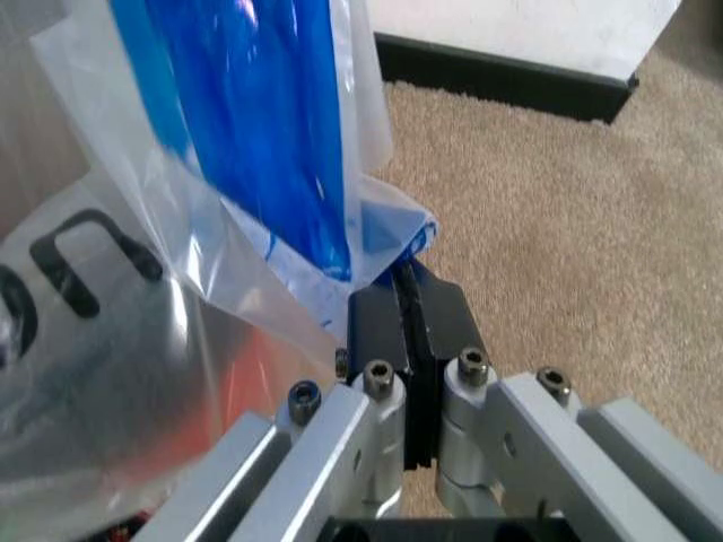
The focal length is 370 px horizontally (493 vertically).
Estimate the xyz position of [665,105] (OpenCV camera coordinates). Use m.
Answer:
(0.462, -0.188, 0.537)

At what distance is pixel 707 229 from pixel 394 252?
1.807ft

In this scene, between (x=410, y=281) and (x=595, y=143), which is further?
(x=595, y=143)

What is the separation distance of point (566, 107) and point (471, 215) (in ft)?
0.657

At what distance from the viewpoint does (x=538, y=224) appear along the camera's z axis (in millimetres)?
445

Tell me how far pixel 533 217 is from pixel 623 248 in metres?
0.112

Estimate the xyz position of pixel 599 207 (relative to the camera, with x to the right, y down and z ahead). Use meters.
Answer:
(0.311, -0.064, 0.462)

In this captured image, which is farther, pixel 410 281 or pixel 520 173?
pixel 520 173

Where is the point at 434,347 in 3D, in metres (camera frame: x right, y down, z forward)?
(0.021, 0.014, 0.096)

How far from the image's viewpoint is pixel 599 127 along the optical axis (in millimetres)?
509

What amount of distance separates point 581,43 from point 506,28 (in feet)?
0.312

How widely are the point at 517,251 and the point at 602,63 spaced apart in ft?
0.728

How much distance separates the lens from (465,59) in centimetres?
47.1

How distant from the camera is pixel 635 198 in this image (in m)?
0.472

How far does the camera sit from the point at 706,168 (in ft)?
1.638

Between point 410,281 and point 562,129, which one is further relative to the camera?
point 562,129

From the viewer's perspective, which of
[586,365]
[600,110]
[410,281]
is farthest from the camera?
[600,110]

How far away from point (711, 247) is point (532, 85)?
26.8cm

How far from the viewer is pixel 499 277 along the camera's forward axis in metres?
0.417

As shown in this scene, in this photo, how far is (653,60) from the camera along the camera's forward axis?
22.47 inches

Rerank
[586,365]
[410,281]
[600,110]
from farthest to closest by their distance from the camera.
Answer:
[600,110], [586,365], [410,281]

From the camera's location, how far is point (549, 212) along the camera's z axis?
453 mm

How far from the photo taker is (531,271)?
422 mm
